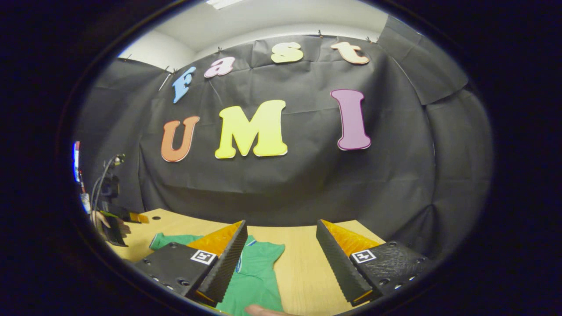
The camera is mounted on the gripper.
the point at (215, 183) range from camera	601mm
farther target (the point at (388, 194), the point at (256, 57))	the point at (256, 57)
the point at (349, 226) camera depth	504mm
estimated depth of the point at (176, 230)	406mm
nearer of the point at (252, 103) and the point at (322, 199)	the point at (322, 199)
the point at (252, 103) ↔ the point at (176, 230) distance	793mm
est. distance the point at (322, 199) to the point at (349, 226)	195mm
